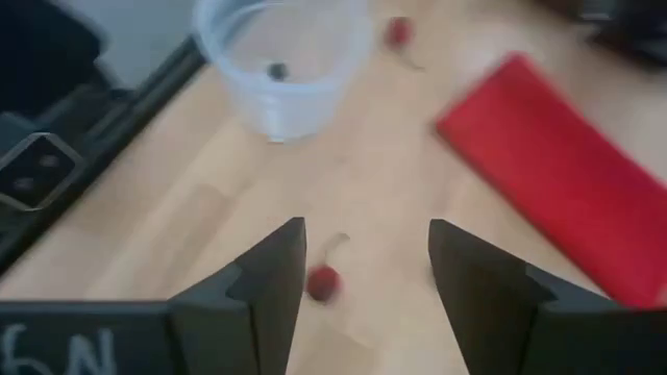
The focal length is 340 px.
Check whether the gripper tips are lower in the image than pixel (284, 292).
no
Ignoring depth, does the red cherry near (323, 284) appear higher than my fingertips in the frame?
no
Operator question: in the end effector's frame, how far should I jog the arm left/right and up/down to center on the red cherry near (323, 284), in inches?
0.7 inches left, 3.3 inches down
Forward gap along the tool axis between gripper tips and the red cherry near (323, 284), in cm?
9.5 centimeters
